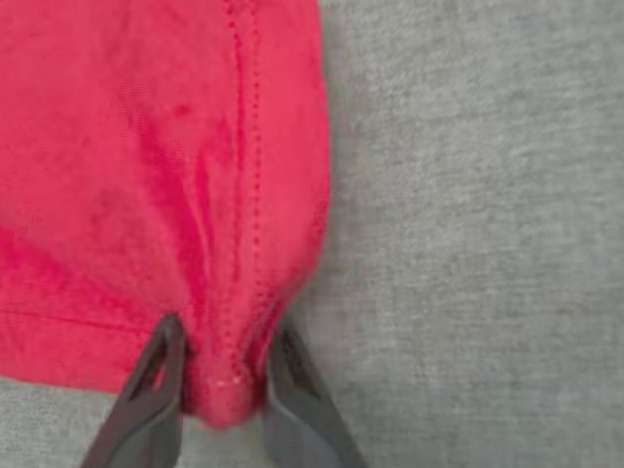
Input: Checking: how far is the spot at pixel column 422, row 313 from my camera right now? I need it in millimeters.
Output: 91 mm.
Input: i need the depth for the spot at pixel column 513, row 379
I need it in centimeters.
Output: The depth is 8.7 cm.
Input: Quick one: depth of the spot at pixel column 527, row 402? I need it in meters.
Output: Close to 0.086 m.
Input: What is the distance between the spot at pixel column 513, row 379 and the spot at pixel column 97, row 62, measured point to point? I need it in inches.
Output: Straight line: 4.0 in.
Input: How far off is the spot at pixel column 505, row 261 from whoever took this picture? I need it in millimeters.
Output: Approximately 89 mm.
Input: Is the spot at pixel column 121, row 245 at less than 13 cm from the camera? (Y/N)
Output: Y
